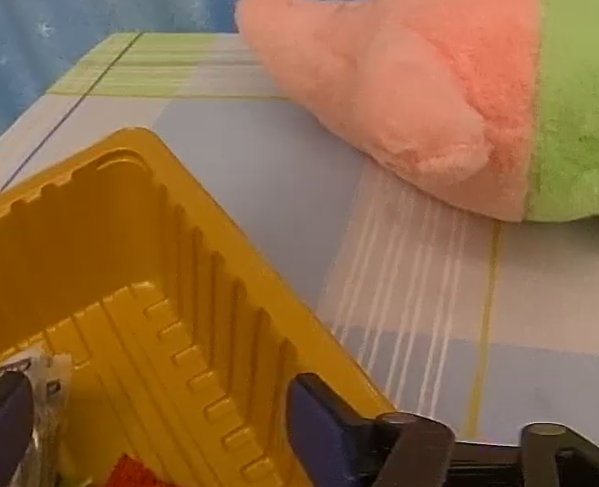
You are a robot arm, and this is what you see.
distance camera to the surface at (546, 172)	25.6 cm.
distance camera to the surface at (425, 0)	27.0 cm.
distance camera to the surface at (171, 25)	56.8 cm.
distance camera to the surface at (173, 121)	43.5 cm.
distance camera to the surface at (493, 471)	8.7 cm.
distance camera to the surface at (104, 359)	29.0 cm.
